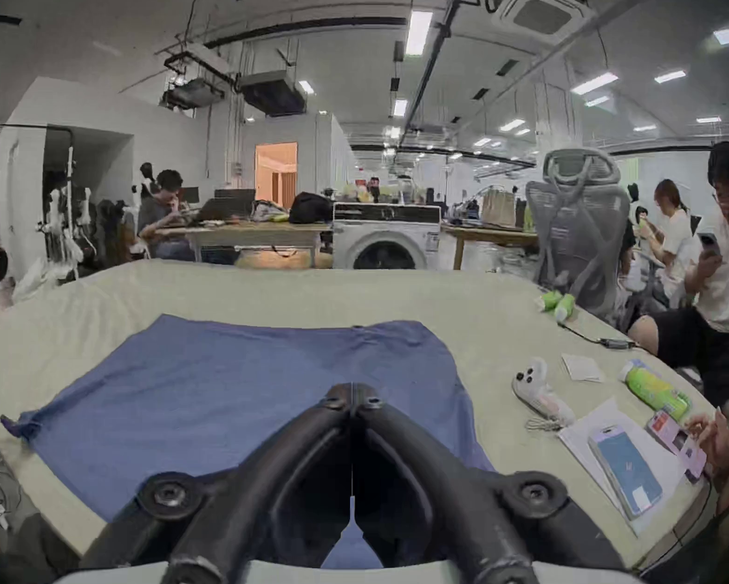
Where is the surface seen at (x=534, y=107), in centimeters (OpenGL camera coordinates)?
(452.2, 461.9, -476.6)

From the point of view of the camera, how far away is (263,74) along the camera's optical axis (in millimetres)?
3750

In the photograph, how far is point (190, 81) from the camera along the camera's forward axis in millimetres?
3332

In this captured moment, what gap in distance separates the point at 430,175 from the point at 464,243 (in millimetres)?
6938

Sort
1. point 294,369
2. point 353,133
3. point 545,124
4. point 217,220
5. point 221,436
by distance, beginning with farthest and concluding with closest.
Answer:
point 353,133, point 545,124, point 217,220, point 294,369, point 221,436

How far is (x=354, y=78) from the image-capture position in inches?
245.48

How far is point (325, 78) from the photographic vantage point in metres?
6.115

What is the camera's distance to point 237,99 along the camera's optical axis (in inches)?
186.45

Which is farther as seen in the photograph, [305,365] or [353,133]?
[353,133]

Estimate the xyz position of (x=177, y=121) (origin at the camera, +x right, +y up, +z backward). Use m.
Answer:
(-4.026, 3.617, -3.891)

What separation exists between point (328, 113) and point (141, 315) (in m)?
6.570

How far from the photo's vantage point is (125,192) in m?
3.236

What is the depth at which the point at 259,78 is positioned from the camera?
148.10 inches

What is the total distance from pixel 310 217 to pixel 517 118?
761.4cm

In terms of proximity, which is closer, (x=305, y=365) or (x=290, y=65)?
(x=305, y=365)

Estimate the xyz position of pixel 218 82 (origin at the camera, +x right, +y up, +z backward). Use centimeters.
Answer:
(-327.5, 466.3, -404.5)

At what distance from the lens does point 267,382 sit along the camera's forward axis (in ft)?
1.217

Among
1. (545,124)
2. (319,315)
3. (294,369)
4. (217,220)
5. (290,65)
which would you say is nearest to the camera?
(294,369)

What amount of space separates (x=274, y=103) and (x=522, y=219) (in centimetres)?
565.1

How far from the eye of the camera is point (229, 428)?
0.276m

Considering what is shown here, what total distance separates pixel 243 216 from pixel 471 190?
759.5cm

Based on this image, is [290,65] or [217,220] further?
[290,65]

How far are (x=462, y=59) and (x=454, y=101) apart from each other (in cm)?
197.2
